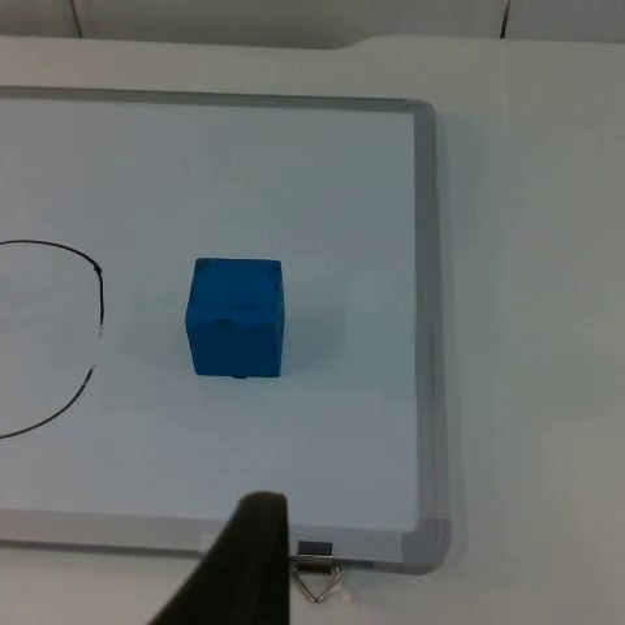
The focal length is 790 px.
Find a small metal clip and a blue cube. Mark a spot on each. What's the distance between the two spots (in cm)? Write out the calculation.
Small metal clip: at (317, 576), depth ~ 39.1 cm
Blue cube: at (237, 318), depth ~ 42.2 cm
Offset in the image plane ~ 13.4 cm
Depth offset = 42.2 - 39.1 = 3.1 cm
Straight-line distance = sqrt(offset in the image plane**2 + depth offset**2) = sqrt(13.4**2 + 3.1**2) = 13.8 cm
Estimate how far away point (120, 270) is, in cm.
52.3
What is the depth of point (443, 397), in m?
0.454
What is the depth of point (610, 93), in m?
0.649
